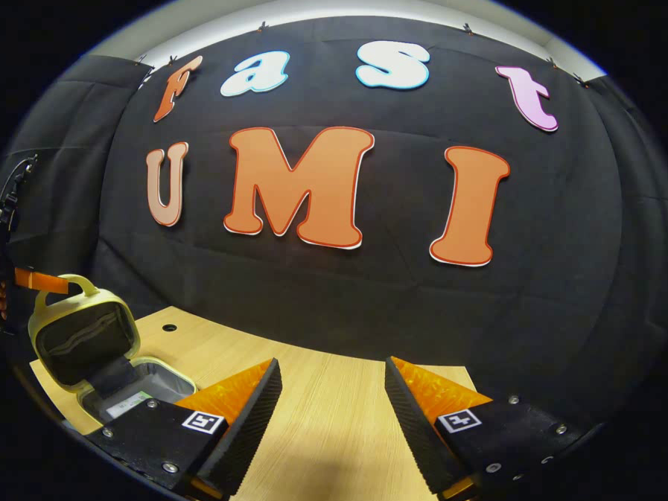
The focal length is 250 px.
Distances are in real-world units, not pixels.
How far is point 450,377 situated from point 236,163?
87.4cm

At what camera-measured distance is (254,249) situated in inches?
23.14

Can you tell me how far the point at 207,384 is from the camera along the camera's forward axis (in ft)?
1.394

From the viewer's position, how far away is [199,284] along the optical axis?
667mm

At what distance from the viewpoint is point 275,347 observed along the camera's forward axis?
0.643 meters

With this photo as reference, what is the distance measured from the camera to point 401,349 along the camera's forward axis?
0.575 meters

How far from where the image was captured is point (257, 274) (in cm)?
60.4

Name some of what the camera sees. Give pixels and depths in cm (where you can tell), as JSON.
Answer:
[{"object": "small suitcase", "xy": [97, 347]}, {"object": "desk", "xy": [328, 398], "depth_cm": 45.4}, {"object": "tray", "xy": [138, 396]}]

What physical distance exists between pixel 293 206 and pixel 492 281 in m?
0.512

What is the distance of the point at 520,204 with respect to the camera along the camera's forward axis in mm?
419

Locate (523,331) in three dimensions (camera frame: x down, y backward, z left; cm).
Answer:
(25.4, -47.9, -53.8)

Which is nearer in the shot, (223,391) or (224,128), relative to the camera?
(223,391)

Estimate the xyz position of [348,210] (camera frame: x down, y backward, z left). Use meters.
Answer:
(-0.099, -0.510, -0.031)

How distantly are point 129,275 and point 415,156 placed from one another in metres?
1.132

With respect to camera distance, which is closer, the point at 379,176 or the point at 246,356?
the point at 379,176

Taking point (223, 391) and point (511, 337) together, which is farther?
point (511, 337)

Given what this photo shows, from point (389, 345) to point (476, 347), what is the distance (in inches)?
10.02

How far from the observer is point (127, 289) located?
2.397 ft
